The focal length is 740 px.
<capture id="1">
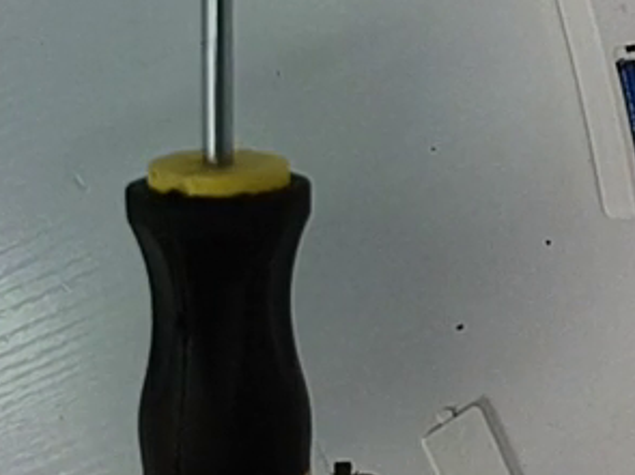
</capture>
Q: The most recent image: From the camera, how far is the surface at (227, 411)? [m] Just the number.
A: 0.071
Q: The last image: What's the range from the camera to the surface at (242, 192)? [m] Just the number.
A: 0.070
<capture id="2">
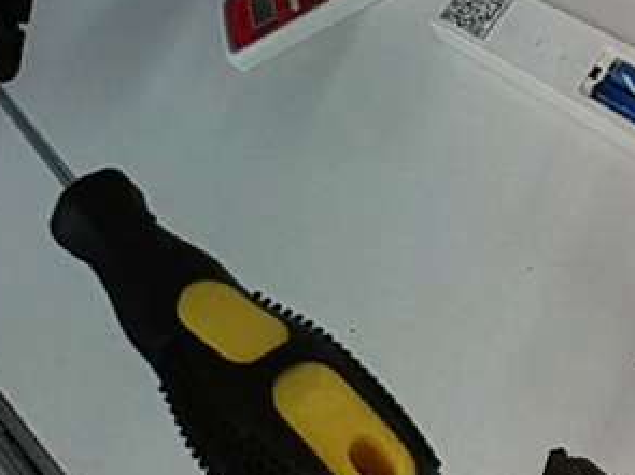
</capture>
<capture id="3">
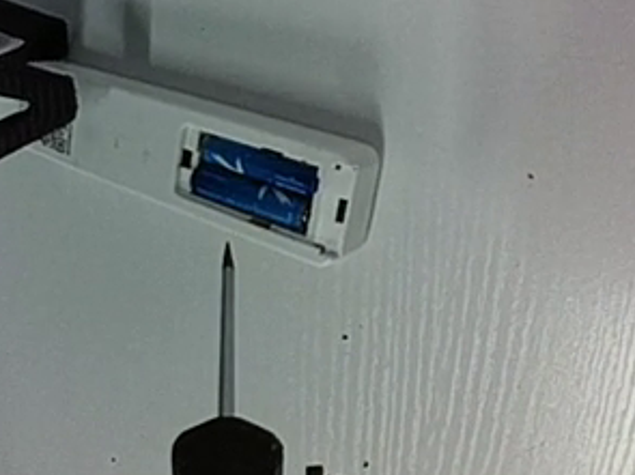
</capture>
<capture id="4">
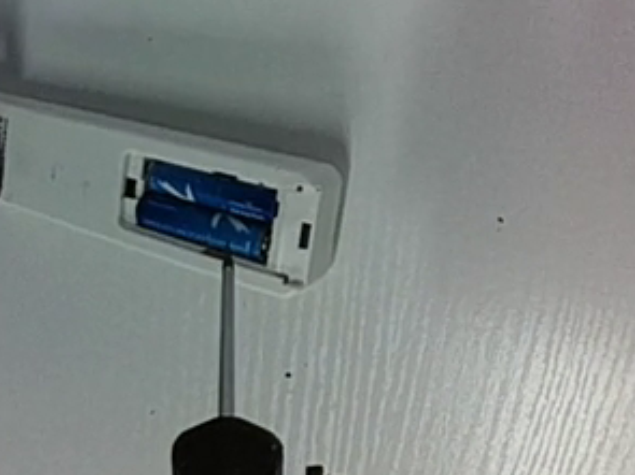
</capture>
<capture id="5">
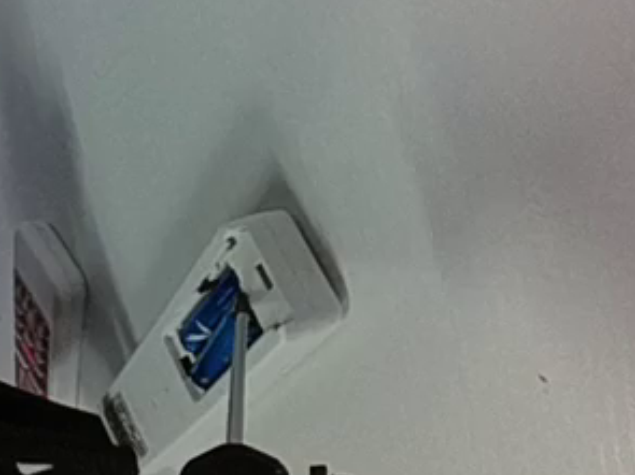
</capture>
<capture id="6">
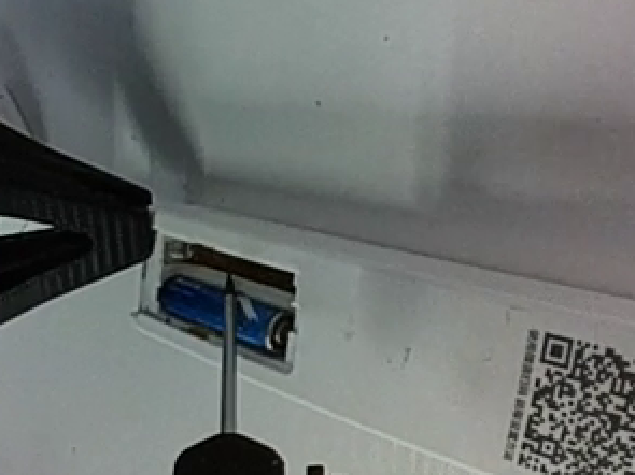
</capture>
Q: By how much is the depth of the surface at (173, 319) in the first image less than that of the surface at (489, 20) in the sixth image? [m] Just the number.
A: 0.069
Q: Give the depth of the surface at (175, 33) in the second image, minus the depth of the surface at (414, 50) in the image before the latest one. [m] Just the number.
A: 0.311
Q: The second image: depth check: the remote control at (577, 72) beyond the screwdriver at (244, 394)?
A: yep
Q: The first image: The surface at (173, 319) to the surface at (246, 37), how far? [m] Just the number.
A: 0.177
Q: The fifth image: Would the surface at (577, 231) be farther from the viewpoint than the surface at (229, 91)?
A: nope
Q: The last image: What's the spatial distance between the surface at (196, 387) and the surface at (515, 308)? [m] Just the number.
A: 0.126
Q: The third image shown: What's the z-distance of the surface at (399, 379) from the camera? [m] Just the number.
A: 0.232
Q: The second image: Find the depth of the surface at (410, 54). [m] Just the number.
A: 0.365
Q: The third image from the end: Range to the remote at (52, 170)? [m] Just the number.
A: 0.225
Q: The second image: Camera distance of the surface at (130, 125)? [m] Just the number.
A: 0.462
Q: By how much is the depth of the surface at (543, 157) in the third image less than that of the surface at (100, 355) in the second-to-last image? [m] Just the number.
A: 0.129
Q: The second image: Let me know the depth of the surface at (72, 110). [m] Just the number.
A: 0.500
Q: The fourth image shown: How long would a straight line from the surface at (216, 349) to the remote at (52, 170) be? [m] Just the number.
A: 0.078
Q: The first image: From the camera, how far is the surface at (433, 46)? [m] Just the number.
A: 0.250
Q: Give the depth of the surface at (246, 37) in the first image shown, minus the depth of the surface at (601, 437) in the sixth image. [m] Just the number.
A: 0.112
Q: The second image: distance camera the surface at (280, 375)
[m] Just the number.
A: 0.094
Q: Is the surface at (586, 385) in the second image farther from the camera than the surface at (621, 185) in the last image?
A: yep
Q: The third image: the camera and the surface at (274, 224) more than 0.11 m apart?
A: yep
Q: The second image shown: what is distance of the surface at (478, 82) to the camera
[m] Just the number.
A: 0.339
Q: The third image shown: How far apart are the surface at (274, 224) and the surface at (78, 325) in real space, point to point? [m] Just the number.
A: 0.132
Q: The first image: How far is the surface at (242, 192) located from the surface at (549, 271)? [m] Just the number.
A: 0.215
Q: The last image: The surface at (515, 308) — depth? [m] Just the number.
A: 0.128
